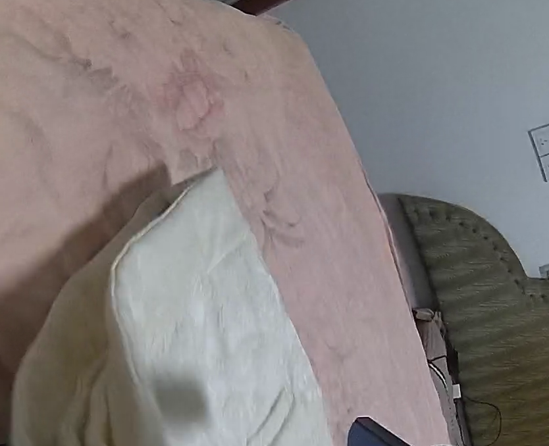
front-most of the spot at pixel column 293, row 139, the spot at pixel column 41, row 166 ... the spot at pixel column 41, row 166
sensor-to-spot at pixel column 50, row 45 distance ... 22.3 centimeters
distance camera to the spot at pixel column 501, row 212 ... 156.3 centimeters
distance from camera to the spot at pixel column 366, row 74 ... 157.8 centimeters
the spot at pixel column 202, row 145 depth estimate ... 32.5 centimeters
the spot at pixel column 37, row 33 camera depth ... 21.7 centimeters
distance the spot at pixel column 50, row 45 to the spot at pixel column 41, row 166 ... 7.6 centimeters
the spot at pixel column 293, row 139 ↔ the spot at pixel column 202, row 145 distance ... 22.1 centimeters
